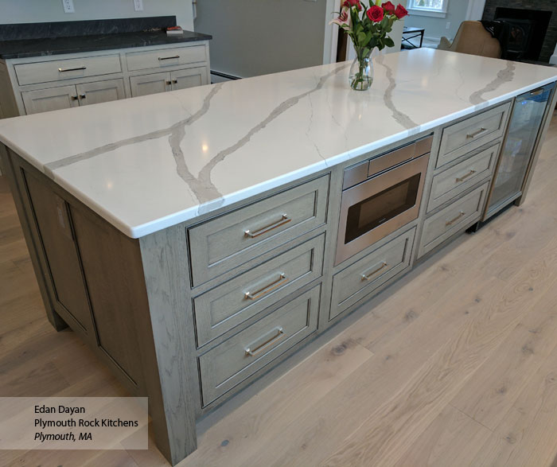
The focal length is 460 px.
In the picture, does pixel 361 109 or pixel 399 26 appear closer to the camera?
pixel 361 109

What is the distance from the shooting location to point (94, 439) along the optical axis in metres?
1.50

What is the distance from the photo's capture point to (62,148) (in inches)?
52.9

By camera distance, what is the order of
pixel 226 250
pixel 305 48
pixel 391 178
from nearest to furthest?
1. pixel 226 250
2. pixel 391 178
3. pixel 305 48

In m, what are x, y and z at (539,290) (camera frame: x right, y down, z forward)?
(1.32, 0.29, 2.31)

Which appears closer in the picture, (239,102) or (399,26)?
(239,102)

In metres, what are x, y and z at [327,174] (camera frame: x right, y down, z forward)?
(0.15, -0.19, 1.44)

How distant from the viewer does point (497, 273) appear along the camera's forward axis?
244 cm

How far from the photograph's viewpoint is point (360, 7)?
189cm

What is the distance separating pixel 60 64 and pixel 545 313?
10.1ft

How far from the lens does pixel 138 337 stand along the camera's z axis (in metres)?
1.26

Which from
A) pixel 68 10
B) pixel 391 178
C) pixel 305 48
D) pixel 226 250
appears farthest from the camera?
pixel 305 48

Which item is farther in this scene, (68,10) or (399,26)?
(399,26)

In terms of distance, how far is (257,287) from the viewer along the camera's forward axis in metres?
1.42

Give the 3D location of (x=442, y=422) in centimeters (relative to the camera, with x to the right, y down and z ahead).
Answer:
(58, 66, 160)

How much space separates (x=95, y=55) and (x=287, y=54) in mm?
2818

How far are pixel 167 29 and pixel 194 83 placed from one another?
470 millimetres

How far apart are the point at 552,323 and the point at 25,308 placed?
7.85ft

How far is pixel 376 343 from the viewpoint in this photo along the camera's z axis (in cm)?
194

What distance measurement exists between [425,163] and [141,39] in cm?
237

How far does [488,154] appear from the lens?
7.94ft

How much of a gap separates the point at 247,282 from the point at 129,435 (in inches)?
26.6

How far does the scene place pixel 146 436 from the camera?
59.3 inches
